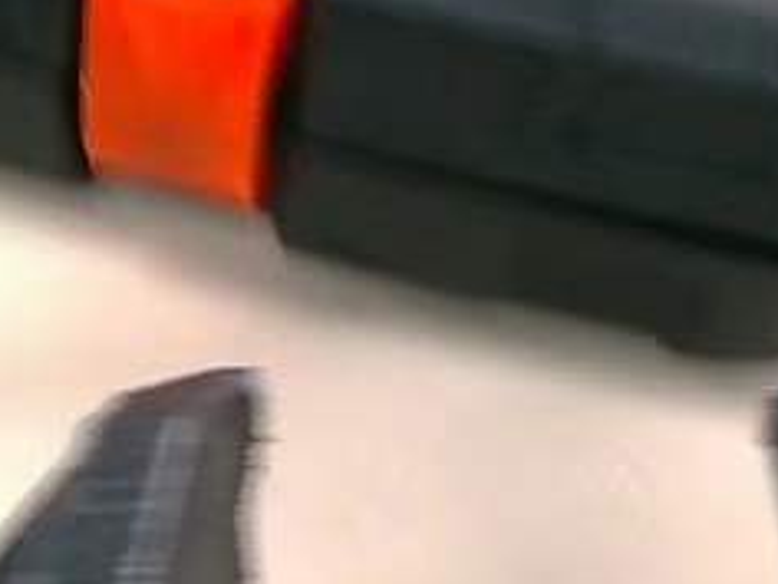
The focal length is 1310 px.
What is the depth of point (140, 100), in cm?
19.8
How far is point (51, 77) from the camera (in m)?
0.200
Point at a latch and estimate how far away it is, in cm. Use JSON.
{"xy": [189, 57], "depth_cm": 19.1}
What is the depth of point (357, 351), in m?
0.209
